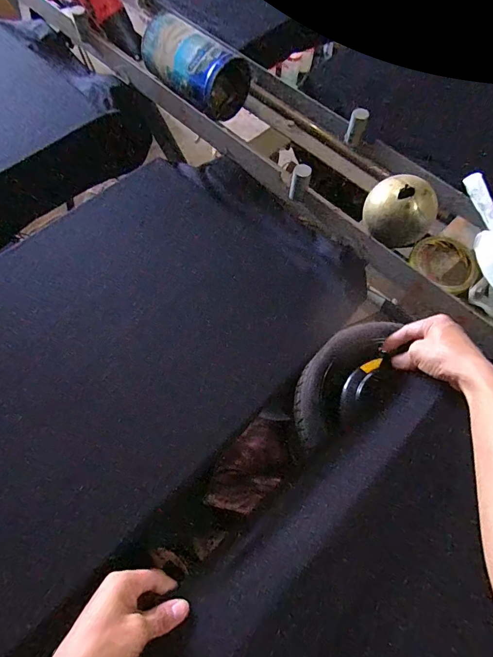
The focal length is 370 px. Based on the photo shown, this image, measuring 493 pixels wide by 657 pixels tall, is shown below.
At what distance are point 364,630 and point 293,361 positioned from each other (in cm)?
32.3

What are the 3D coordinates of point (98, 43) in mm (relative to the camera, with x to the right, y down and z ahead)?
(-303, -583, 763)

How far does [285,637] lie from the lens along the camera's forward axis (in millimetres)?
377

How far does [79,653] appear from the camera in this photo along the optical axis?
30.6cm

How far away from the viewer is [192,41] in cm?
64.3

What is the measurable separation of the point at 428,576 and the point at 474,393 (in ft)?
0.602

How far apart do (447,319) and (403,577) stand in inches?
11.27

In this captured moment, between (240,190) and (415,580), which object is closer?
(415,580)

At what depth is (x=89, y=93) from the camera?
2.345 ft

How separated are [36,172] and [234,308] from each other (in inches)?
17.34

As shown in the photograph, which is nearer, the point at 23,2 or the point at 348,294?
the point at 348,294

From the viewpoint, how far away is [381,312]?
0.541 meters

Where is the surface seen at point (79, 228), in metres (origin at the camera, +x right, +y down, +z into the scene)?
(-0.251, -0.151, 0.563)

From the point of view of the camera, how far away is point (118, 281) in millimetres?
554

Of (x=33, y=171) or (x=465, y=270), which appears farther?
(x=33, y=171)

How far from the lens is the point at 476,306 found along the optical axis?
1.616 feet

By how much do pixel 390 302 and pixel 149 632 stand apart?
473 mm

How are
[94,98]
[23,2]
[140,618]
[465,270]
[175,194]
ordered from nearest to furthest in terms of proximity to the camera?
1. [140,618]
2. [465,270]
3. [175,194]
4. [94,98]
5. [23,2]

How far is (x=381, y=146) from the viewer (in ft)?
2.000

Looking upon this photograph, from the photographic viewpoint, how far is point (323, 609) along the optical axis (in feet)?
1.255

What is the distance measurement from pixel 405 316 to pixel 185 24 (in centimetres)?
63.0

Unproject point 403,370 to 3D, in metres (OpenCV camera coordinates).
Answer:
(0.208, 0.056, 0.494)

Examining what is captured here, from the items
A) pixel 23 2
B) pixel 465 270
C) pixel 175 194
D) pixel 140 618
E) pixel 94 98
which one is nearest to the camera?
pixel 140 618
